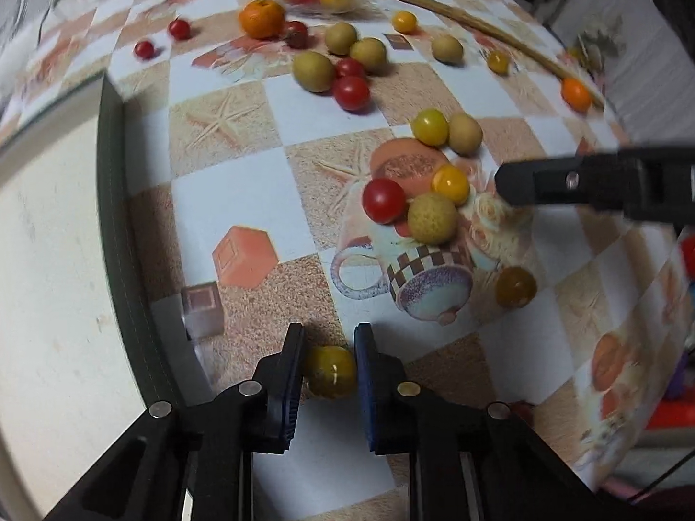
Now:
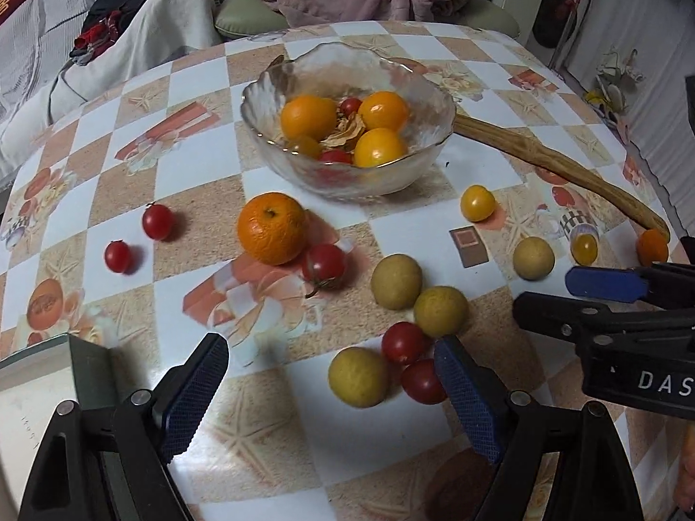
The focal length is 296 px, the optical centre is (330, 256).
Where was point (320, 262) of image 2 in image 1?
[292, 27]
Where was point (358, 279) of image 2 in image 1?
[318, 46]
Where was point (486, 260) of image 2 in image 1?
[410, 49]
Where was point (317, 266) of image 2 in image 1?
[290, 28]
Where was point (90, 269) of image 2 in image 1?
[116, 67]
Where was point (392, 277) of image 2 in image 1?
[337, 28]
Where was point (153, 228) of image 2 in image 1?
[176, 30]
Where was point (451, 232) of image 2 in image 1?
[385, 34]
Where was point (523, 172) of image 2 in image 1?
[449, 23]
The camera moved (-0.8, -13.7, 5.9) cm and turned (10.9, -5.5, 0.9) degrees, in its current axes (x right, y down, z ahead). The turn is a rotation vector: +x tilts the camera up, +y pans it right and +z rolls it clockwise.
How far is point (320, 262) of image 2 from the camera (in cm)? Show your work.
In image 1: (292, 27)
Lens distortion: too large to triangulate
Depth by eye ≈ 13.8 cm
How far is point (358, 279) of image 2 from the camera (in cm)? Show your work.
In image 1: (318, 46)
Lens distortion: too large to triangulate
Depth by eye ≈ 15.4 cm
